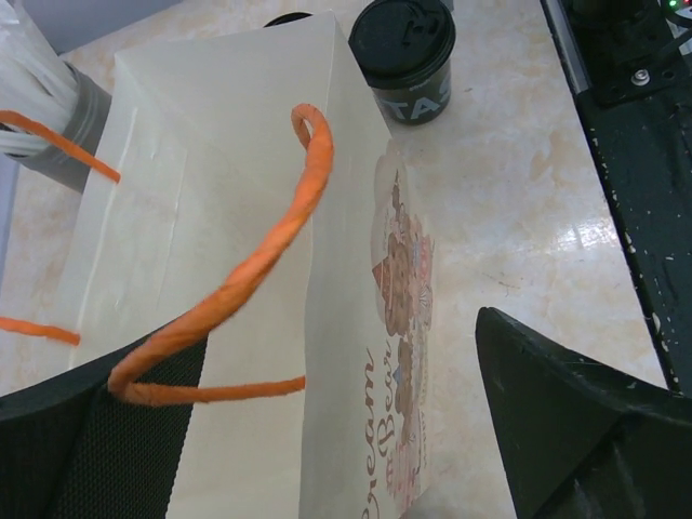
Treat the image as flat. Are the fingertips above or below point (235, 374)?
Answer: above
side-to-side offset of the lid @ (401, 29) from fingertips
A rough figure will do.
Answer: right by 5 cm
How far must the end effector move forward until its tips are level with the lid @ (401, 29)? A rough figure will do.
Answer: approximately 31 cm
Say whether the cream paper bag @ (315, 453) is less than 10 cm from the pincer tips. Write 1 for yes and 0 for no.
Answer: 1
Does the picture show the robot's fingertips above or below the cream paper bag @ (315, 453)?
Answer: above
